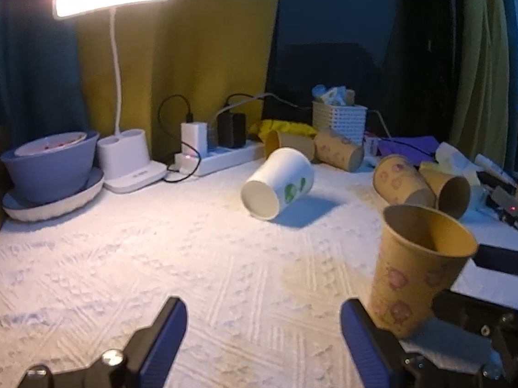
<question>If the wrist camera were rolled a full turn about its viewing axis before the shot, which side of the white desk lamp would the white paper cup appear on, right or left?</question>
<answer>Right.</answer>
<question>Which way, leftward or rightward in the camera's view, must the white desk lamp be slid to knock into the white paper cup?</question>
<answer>Rightward.</answer>
